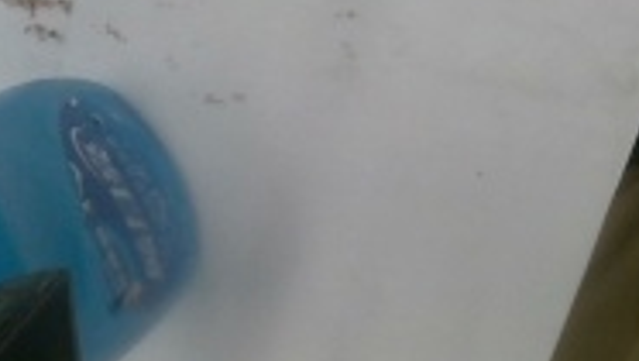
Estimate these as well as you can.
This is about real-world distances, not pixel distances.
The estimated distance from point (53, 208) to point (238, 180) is 12.9 cm.
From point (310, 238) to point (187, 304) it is 5.8 cm.
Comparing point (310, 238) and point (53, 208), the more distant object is point (310, 238).
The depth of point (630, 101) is 29.4 cm.
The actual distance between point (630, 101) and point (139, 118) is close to 19.0 cm.
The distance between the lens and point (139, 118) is 29.0 cm.
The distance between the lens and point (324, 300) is 30.6 cm.
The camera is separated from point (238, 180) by 30.0 cm.
